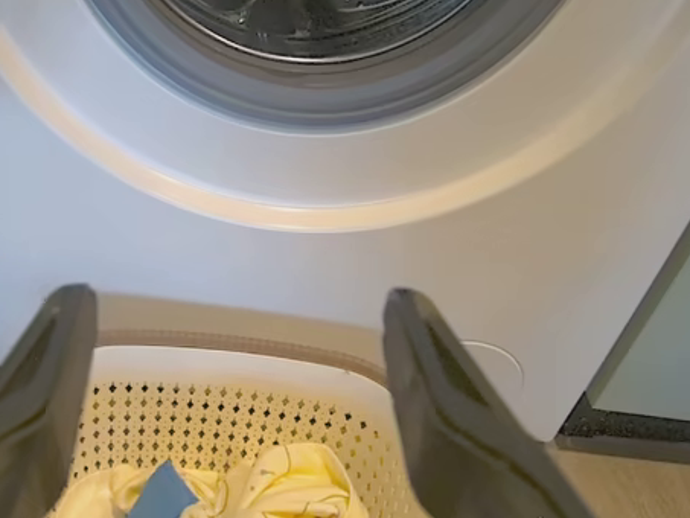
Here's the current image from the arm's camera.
the point at (x=305, y=401) depth from viewpoint: 60 cm
less depth (the point at (x=238, y=276) vs the point at (x=562, y=38)): the point at (x=562, y=38)
the point at (x=194, y=239) camera range: 56 cm
depth at the point at (x=107, y=243): 56 cm
estimated 3D distance, the point at (x=305, y=401) to the point at (x=238, y=276): 11 cm
larger camera distance the point at (x=185, y=495) or the point at (x=611, y=302): the point at (x=611, y=302)
point-to-point distance the point at (x=194, y=239)–the point at (x=562, y=38): 29 cm
